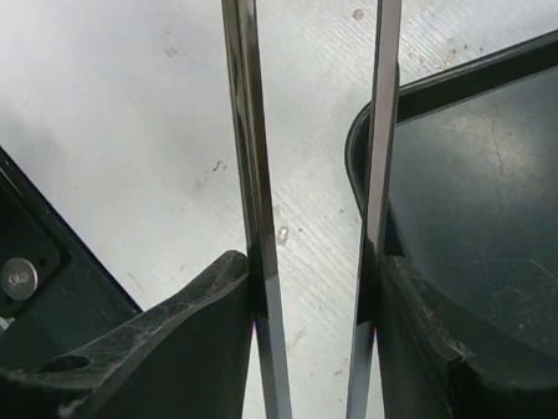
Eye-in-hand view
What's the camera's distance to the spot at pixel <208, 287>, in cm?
11.5

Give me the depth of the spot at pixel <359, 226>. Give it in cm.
33.3

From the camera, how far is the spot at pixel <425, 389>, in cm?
7.6

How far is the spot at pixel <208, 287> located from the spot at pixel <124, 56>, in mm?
301

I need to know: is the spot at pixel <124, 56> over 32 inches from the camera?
No

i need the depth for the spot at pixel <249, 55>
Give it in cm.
11.1

